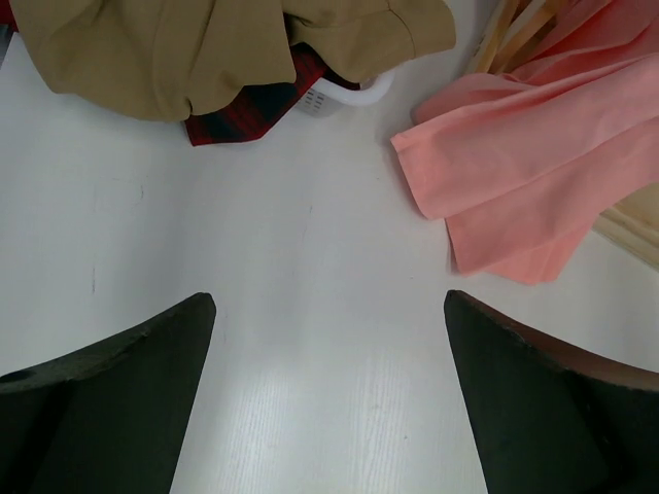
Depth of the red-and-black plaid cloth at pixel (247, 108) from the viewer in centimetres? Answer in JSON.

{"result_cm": 34.0}

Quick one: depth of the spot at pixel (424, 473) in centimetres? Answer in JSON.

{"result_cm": 38.8}

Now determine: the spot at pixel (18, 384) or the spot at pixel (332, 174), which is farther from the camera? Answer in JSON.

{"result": "spot at pixel (332, 174)"}

